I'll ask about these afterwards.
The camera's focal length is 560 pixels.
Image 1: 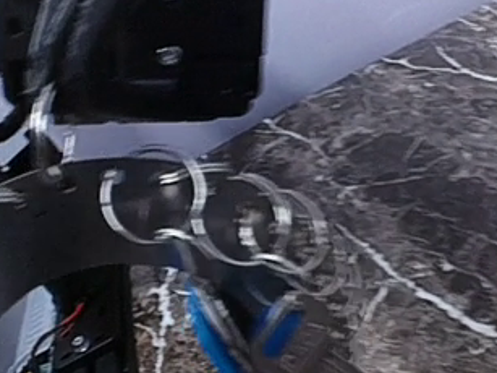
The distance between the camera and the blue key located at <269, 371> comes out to 13.2 cm.
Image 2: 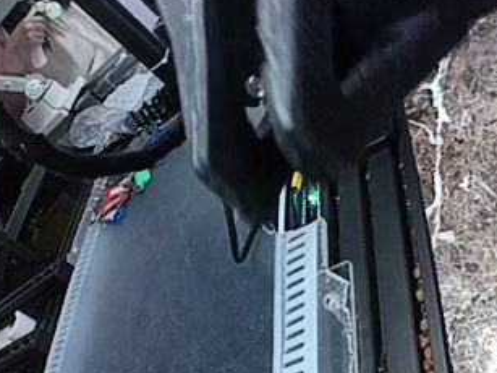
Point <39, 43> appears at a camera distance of 124.9 cm.
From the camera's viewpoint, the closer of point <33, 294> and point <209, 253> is point <209, 253>.
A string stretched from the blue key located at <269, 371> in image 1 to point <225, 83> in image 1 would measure 10.3 cm.
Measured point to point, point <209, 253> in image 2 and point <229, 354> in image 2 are 12.2 cm apart.
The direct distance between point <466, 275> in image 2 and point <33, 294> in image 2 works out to 63.6 cm.
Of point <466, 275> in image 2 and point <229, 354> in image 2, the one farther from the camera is point <229, 354> in image 2.
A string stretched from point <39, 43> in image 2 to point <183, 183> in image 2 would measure 82.2 cm.
